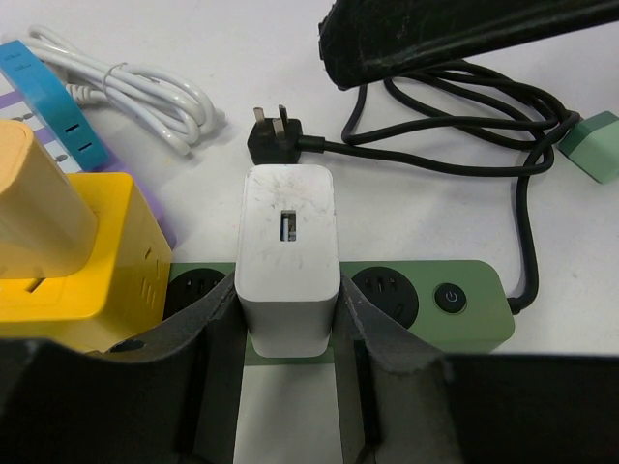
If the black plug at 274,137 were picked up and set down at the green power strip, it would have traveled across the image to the right.
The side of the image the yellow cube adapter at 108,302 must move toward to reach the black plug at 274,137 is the right.
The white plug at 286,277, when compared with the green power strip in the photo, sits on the left.
